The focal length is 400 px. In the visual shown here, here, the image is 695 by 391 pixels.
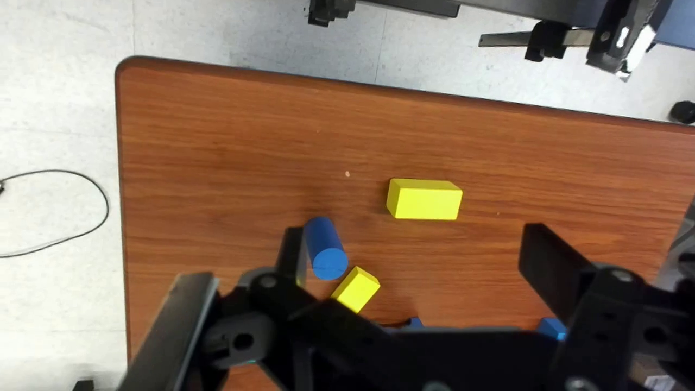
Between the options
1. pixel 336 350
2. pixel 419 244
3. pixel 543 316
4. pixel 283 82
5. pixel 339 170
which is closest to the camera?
pixel 336 350

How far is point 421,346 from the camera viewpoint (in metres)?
0.089

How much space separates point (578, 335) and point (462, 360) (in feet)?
0.086

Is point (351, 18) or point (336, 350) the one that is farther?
point (351, 18)

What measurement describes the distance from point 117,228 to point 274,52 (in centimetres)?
64.0

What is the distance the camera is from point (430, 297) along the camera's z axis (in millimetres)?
431

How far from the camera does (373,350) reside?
81 mm

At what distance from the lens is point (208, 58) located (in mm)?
989

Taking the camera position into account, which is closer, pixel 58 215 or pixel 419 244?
pixel 419 244

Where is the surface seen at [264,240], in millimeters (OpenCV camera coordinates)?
(-78, 41, 370)

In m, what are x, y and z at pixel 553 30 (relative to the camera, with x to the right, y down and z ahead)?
(0.218, -0.176, 0.422)

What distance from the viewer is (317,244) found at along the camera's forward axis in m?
0.341

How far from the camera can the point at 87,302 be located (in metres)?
1.146

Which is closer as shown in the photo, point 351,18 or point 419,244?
point 419,244

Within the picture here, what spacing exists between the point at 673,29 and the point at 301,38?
0.789 meters

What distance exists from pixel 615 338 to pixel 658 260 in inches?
19.72

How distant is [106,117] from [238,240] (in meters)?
0.827

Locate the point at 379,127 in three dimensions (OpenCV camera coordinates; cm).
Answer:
(2.8, -6.1, 35.3)

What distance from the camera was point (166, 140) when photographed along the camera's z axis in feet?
1.065

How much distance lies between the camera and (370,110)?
34.6 cm

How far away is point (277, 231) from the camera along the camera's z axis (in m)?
0.370

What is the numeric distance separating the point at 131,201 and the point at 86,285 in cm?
100.0

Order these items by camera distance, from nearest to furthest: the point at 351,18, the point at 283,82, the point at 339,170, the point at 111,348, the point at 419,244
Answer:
the point at 283,82
the point at 339,170
the point at 419,244
the point at 351,18
the point at 111,348
